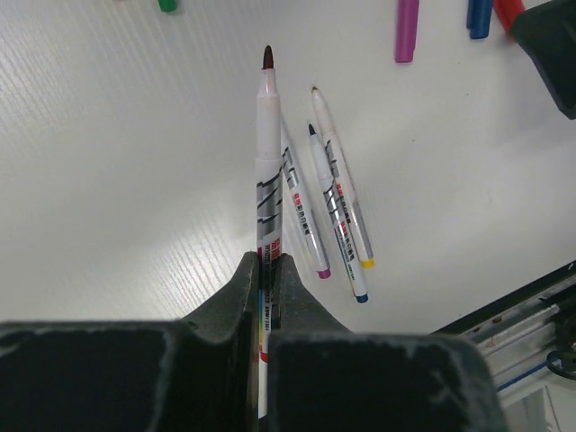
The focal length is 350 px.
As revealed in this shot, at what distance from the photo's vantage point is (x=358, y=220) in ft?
0.80

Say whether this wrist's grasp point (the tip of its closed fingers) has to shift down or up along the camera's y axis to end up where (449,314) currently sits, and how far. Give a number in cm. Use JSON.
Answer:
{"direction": "down", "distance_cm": 6.3}

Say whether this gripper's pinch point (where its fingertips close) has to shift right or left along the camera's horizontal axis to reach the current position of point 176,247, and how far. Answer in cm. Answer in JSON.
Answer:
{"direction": "left", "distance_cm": 7.1}

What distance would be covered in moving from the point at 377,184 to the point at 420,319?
126 mm

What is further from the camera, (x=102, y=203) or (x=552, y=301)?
(x=552, y=301)

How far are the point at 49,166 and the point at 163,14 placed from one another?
10.4 cm

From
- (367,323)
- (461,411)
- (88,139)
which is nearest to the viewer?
(461,411)

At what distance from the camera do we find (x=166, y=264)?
0.23 meters

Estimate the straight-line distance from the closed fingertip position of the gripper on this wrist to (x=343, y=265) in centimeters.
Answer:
11.6

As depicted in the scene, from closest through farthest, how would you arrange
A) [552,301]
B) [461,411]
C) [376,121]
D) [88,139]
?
[461,411] → [88,139] → [376,121] → [552,301]

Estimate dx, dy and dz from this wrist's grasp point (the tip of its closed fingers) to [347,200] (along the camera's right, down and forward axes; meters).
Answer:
(0.040, -0.031, 0.088)

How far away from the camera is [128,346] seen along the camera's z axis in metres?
0.03

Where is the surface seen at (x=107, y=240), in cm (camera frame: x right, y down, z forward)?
(-10.9, 1.4, 21.2)

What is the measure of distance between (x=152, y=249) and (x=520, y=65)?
285 mm

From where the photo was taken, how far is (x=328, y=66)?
217 millimetres

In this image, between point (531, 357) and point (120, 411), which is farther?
point (531, 357)

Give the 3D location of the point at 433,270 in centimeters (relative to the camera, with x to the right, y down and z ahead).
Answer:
(11.7, 4.2, 28.1)

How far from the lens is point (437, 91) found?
0.24 metres

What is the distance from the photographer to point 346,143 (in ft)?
0.77

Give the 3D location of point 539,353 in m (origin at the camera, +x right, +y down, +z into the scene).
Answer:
(0.244, 0.130, 0.337)

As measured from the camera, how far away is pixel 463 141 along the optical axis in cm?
25.6

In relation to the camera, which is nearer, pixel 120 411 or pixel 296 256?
pixel 120 411

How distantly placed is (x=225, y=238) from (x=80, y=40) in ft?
0.44

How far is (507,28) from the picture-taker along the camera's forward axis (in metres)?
0.24

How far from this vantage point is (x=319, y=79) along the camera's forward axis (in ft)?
0.71

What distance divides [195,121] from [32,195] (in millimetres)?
100

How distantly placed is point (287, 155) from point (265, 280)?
12.4 centimetres
